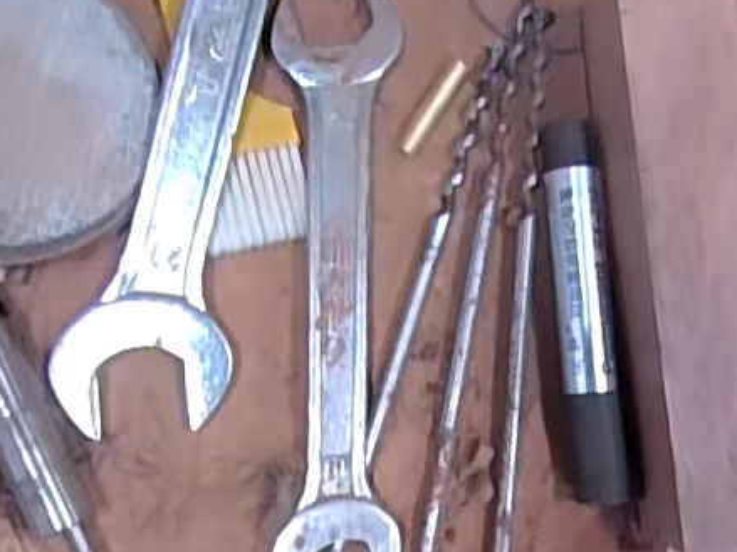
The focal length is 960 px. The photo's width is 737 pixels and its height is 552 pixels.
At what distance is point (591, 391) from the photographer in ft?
0.99

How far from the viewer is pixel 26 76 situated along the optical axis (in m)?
0.30

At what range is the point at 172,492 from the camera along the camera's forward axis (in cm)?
30.1

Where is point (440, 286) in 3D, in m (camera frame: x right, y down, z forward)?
(0.024, 0.003, 0.318)

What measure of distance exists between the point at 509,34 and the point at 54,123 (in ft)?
0.49

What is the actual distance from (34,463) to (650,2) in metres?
0.23

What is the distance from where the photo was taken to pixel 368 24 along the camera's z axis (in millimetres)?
322

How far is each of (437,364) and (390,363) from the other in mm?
16

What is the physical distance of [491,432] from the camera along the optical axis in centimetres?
31.0

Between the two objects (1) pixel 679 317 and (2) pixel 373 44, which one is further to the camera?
(2) pixel 373 44

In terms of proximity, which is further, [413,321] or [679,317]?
[413,321]

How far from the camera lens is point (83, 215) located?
295 mm

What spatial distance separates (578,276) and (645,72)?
6.6cm

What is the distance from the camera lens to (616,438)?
297 millimetres

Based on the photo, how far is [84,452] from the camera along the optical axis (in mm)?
300

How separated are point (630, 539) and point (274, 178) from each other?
16.5cm

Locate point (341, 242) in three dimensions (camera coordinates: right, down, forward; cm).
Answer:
(-0.8, -1.1, 30.8)

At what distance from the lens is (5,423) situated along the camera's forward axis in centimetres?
28.4

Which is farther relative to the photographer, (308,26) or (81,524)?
(308,26)

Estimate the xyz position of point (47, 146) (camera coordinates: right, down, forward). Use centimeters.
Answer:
(-9.6, -3.9, 29.5)

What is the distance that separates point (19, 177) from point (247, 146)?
69 millimetres
